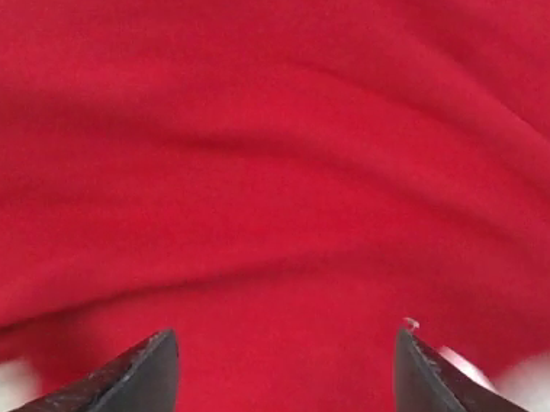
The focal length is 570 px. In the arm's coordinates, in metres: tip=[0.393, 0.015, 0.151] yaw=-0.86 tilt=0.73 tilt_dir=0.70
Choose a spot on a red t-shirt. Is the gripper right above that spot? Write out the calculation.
Red t-shirt: pixel (270, 145)
Going straight down, the gripper lands at: (293, 269)
Offset right in the picture ≈ -0.011 m
Offset up in the picture ≈ 0.061 m
Picture right, in the arm's axes = (cos(yaw), sin(yaw)) = (cos(-0.86), sin(-0.86)) = (0.652, -0.758)
Picture up, in the arm's axes = (-sin(yaw), cos(yaw)) = (0.758, 0.652)
Move = offset right · picture right + offset up · picture up = -0.011 · (0.652, -0.758) + 0.061 · (0.758, 0.652) = (0.039, 0.048) m
Goal = tip + move = (0.393, 0.015) + (0.039, 0.048) = (0.432, 0.063) m
Length of the move = √(0.039² + 0.048²) = 0.062 m
Lined up (within 0.02 m)? 0.062 ≥ 0.02, so no
